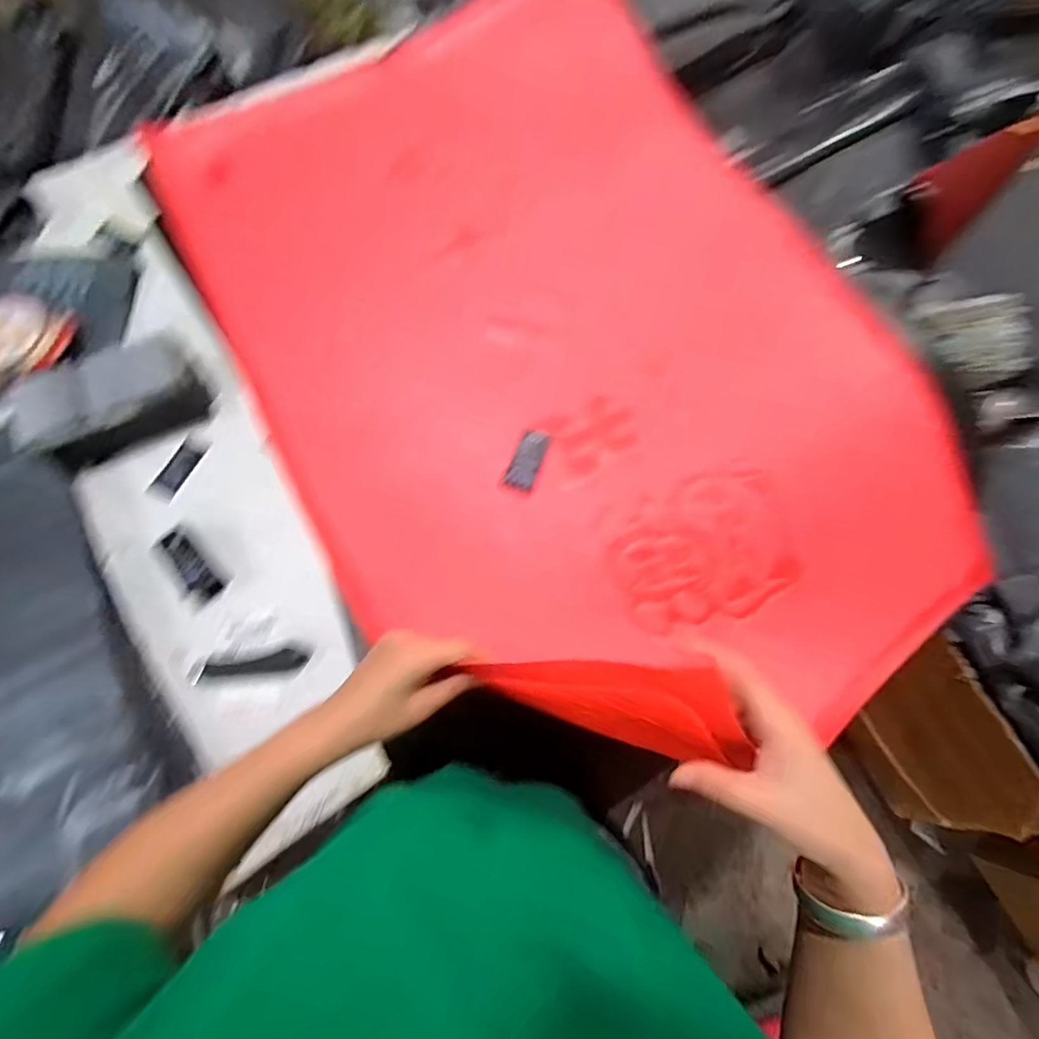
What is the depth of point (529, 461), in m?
0.60
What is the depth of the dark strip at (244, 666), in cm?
64.8
